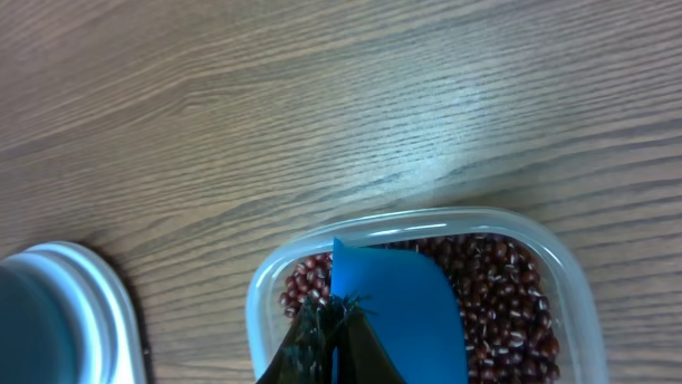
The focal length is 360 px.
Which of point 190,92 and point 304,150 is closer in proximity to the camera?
point 304,150

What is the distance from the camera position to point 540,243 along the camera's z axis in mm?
143

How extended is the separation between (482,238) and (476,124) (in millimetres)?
74

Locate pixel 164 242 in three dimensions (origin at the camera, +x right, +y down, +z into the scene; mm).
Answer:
(-142, 41, 291)

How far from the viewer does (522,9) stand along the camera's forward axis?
0.668 feet

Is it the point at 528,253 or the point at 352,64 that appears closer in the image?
the point at 528,253

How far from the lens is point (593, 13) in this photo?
7.61 inches

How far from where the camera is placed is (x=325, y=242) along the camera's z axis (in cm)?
17.5

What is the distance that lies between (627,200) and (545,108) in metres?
0.07

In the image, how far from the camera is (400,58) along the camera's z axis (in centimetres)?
22.6

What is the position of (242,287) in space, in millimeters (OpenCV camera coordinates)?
(-74, 71, 271)

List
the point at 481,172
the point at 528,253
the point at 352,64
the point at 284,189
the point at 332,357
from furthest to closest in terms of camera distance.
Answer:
the point at 284,189 > the point at 352,64 > the point at 481,172 > the point at 528,253 > the point at 332,357

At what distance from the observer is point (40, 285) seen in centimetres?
26.9

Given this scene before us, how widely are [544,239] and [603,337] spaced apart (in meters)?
0.11

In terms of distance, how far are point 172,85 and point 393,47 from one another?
173 millimetres

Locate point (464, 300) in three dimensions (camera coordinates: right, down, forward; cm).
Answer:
(6.3, 5.5, 18.5)

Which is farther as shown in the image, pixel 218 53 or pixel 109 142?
pixel 109 142

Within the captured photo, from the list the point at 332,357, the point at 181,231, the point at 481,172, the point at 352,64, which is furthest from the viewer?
the point at 181,231

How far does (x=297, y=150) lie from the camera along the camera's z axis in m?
0.25

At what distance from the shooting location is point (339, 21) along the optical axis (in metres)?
0.24

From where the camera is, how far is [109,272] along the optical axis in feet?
0.96

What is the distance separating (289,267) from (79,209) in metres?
0.24

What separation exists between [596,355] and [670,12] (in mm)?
176
